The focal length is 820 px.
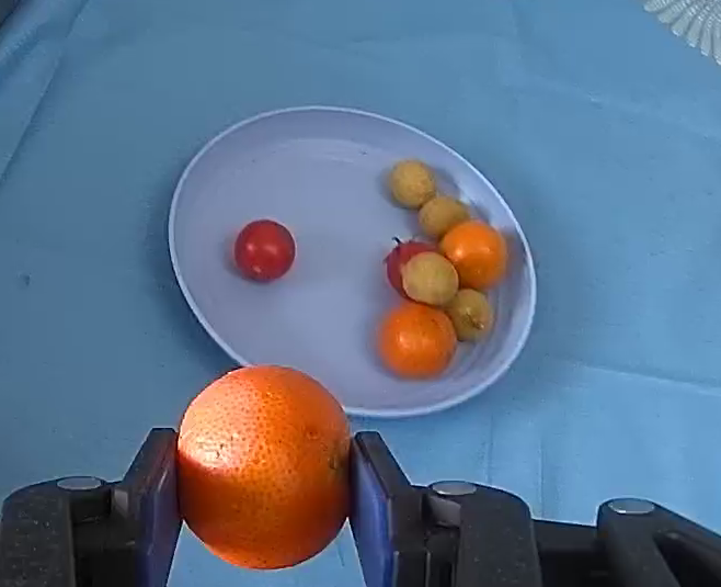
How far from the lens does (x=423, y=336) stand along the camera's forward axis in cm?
38.1

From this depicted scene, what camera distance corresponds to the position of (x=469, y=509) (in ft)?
0.331

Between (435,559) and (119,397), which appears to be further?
(119,397)

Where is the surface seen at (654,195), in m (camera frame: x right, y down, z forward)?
(0.200, -0.063, 0.523)

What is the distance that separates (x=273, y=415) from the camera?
131 mm

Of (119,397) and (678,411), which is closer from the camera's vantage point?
(119,397)

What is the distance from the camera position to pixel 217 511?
0.126m

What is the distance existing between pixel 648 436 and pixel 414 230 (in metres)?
0.171

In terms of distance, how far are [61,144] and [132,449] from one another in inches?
7.18

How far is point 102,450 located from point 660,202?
0.385 meters

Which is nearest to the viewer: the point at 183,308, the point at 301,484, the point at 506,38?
the point at 301,484

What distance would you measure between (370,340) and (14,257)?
0.182 m

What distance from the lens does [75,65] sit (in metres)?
0.457

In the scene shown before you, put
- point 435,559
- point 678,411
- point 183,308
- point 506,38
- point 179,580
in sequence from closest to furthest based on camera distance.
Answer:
point 435,559, point 179,580, point 183,308, point 678,411, point 506,38

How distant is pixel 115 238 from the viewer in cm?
40.1

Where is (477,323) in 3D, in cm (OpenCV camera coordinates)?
(5.9, 1.5, 40.6)

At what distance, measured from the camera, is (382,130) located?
464mm

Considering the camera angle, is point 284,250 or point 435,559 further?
point 284,250

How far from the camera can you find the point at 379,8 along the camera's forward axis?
55.6cm

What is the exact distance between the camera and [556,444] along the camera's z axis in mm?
401

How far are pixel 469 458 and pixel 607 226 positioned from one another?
193 mm

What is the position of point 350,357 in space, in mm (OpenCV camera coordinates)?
(-5, 31, 395)

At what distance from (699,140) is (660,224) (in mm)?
108
